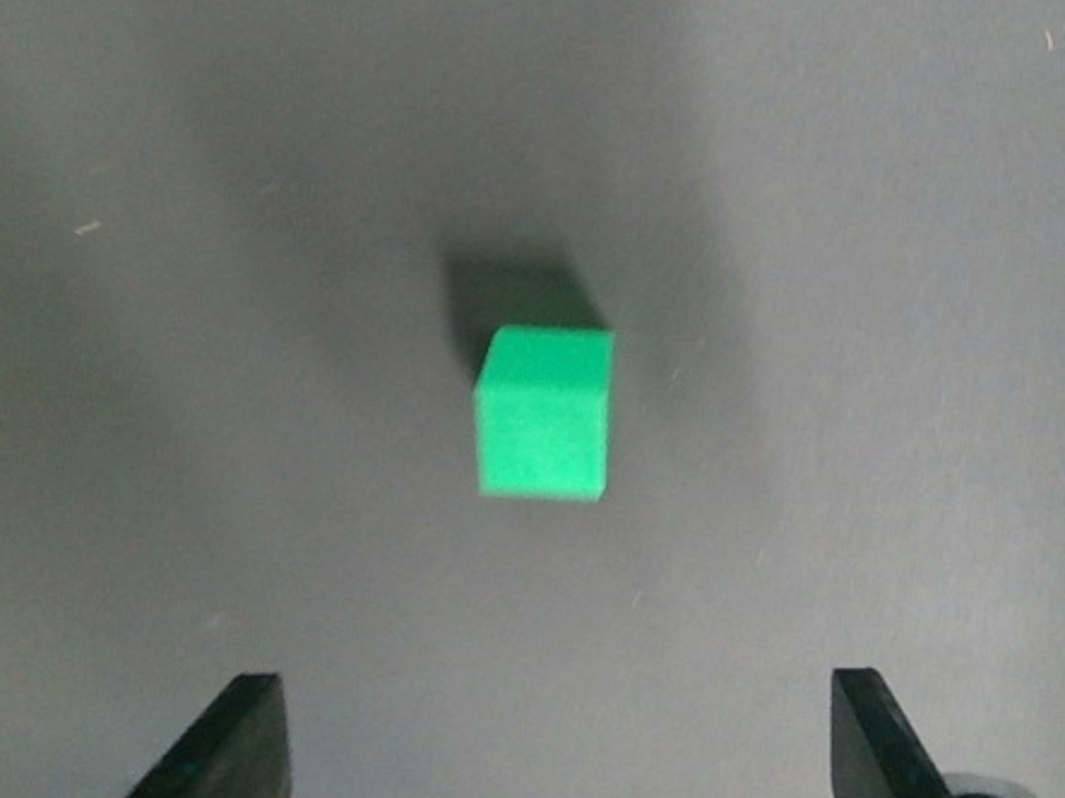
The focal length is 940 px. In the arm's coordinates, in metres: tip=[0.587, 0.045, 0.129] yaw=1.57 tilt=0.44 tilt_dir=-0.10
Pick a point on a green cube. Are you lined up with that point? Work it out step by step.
Green cube: at (546, 380)
Where the gripper would land: (597, 423)
Error right in the picture ≈ -0.014 m
Error up in the picture ≈ 0.009 m
Picture right, in the arm's axes = (cos(yaw), sin(yaw)) = (cos(1.57), sin(1.57)) = (0.001, 1.000)
Picture up, in the arm's axes = (-sin(yaw), cos(yaw)) = (-1.000, 0.001)
Move = error right · picture right + error up · picture up = -0.014 · (0.001, 1.000) + 0.009 · (-1.000, 0.001) = (-0.009, -0.014) m
Goal = tip + move = (0.587, 0.045) + (-0.009, -0.014) = (0.578, 0.031) m
Length of the move = √((-0.009)² + (-0.014)²) = 0.017 m
Lined up (within 0.02 m)? 0.017 < 0.02, so yes
